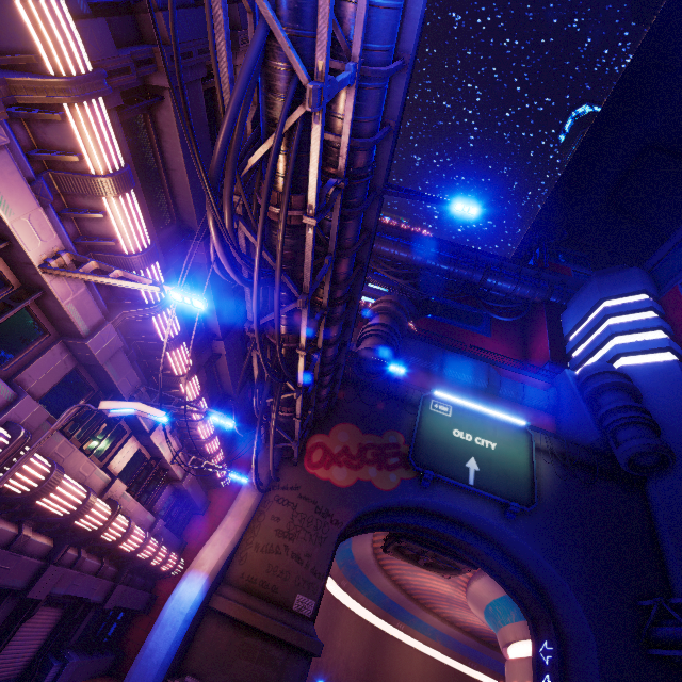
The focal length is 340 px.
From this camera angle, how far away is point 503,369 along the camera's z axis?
97.7 feet

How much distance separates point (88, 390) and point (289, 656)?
13827 millimetres

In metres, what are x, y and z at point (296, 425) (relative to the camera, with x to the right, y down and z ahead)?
(-2.10, 4.03, 16.20)

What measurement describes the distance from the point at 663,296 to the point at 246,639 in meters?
39.9

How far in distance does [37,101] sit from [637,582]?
97.6 ft

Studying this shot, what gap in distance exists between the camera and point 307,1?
5.62 meters

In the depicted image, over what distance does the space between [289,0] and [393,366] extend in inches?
594

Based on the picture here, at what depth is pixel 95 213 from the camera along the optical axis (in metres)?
7.10

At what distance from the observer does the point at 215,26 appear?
6000mm

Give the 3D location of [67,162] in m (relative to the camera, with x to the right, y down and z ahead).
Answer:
(-5.17, -3.38, 6.45)

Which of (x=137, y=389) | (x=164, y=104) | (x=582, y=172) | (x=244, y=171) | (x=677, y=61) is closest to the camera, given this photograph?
(x=244, y=171)

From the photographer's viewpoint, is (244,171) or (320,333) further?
(320,333)

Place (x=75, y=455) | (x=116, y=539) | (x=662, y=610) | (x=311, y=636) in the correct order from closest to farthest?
(x=75, y=455), (x=116, y=539), (x=311, y=636), (x=662, y=610)

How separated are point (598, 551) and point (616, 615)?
9.33 feet

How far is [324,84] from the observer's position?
20.0 feet

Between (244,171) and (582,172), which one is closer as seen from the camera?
(244,171)

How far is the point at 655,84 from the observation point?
154 ft

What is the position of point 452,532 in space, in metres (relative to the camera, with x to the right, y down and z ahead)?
(6.93, 11.90, 21.22)

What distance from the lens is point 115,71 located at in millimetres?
6355

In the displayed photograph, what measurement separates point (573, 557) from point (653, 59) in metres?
65.2

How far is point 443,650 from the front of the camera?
4434 centimetres

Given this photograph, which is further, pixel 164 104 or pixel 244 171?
pixel 164 104

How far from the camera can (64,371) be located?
8.30 meters
